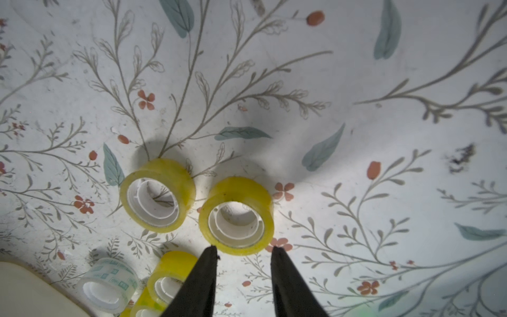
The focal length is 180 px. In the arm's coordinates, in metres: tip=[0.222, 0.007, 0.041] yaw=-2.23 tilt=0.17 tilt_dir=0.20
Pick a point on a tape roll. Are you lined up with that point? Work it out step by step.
Tape roll: at (236, 225)
Where the gripper would land: (252, 221)
Offset right in the picture ~ -0.013 m
Offset up in the picture ~ -0.013 m
Picture right, in the arm's axes = (cos(yaw), sin(yaw)) = (cos(-2.23), sin(-2.23)) = (-0.612, -0.790)
Picture up, in the arm's axes = (-sin(yaw), cos(yaw)) = (0.790, -0.612)
Move = offset right * picture right + offset up * picture up = -0.013 * (-0.612, -0.790) + (-0.013) * (0.790, -0.612) = (-0.002, 0.018) m
New position = tip + move = (0.222, 0.007) + (-0.002, 0.018) = (0.220, 0.025) m
Length of the move = sqrt((-0.002)**2 + 0.018**2) = 0.018 m
Lined up (within 0.02 m)? 0.018 < 0.02, so yes
